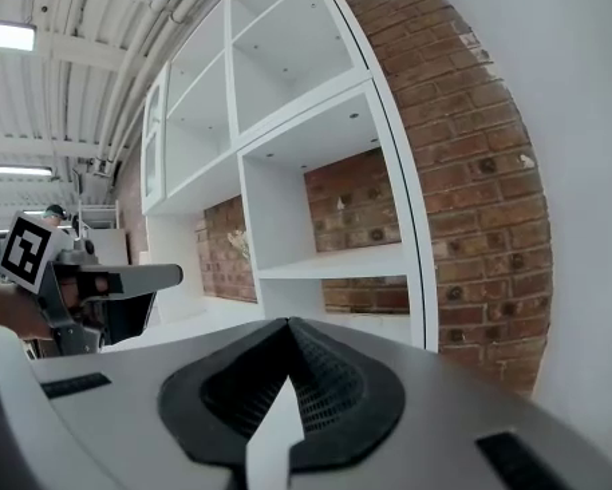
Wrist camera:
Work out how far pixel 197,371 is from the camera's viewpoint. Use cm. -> From where the picture was taken, pixel 197,371 is about 5.8cm away.
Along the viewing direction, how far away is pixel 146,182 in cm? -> Pixel 146,182 is at a depth of 70.4cm.
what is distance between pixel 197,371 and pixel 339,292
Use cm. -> The estimated distance from pixel 339,292 to pixel 197,371 is 60.9cm.
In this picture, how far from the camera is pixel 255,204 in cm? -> The camera is separated from pixel 255,204 by 38.7cm.
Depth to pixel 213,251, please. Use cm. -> Measured from the camera, pixel 213,251 is 100.9cm away.
